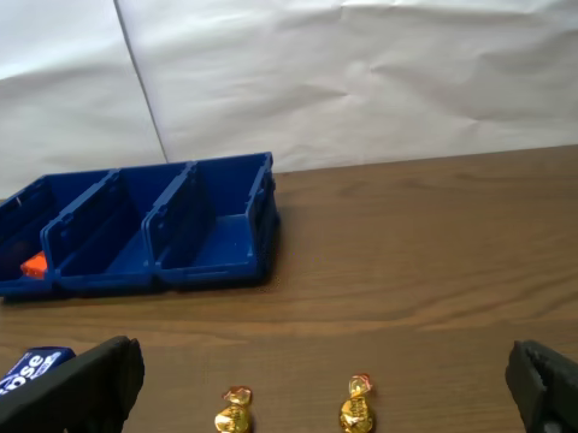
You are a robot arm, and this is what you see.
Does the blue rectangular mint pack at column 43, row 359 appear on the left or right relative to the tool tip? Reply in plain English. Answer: With respect to the fingers, the blue rectangular mint pack at column 43, row 359 is located on the left.
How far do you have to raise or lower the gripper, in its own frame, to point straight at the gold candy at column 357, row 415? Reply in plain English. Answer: In the tool frame, the gold candy at column 357, row 415's up/down displacement from the approach line is 6.1 inches down.
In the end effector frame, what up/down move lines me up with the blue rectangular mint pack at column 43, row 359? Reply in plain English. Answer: Relative to where the jaws point in the wrist view, the blue rectangular mint pack at column 43, row 359 is 6.5 inches down.
